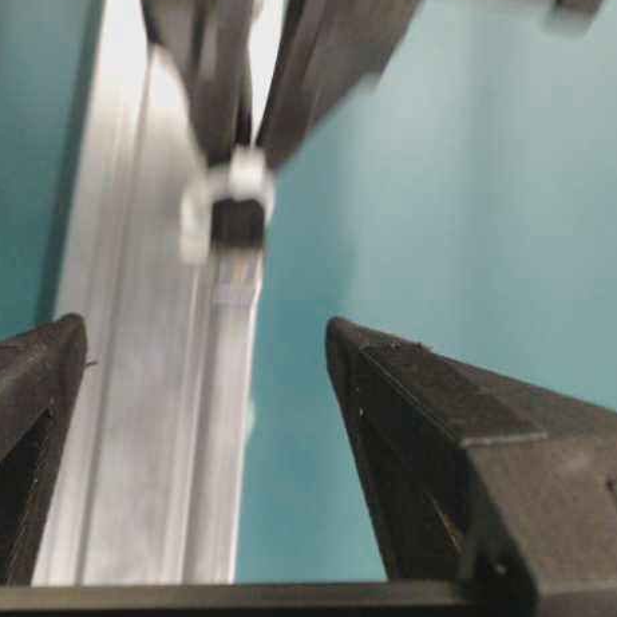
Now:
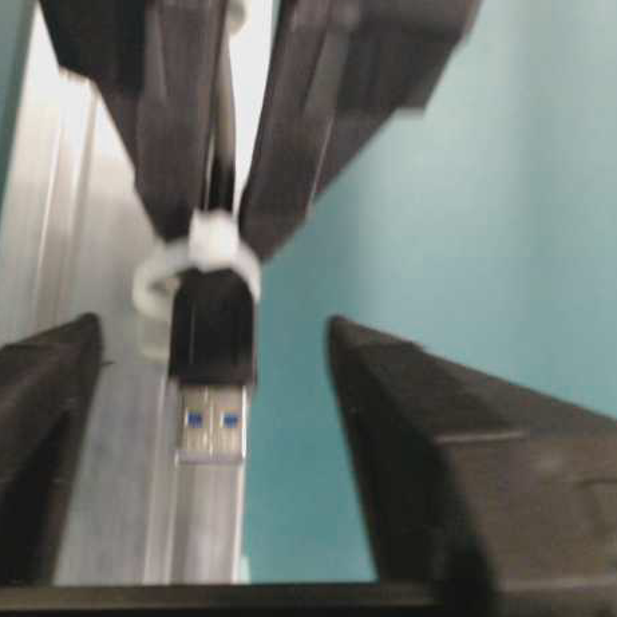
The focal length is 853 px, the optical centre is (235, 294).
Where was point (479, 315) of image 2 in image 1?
[445, 219]
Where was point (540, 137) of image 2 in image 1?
[503, 80]
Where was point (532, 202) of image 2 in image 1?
[492, 133]
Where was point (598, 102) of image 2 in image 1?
[553, 53]
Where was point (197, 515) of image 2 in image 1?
[224, 352]
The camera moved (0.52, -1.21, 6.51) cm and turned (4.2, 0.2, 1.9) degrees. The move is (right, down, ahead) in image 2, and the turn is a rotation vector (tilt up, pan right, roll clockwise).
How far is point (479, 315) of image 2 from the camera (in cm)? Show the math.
Same point in image 1: (445, 219)
Lens distortion: small
With the camera's turn undone = (445, 219) rotated by (-4.2, -0.2, -1.9) degrees = (439, 275)
Disparity in x = 439 - 479 = -40 px
Pixels from centre = 439 - 235 = 204 px
Depth = (focal length * move right - pixels from centre * move ahead) / disparity = (853 * 0.52 - 204 * 6.51) / (-40) = (443.56 - 1328.04) / (-40) = -884.48 / (-40) = 22.1 cm
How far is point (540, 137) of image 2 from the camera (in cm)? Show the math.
Same point in image 1: (503, 80)
Lens distortion: small
With the camera's turn undone = (503, 80) rotated by (-4.2, -0.2, -1.9) degrees = (489, 137)
Disparity in x = 489 - 540 = -51 px
Pixels from centre = 489 - 235 = 254 px
Depth = (focal length * move right - pixels from centre * move ahead) / disparity = (853 * 0.52 - 254 * 6.51) / (-51) = (443.56 - 1653.54) / (-51) = -1209.98 / (-51) = 23.7 cm
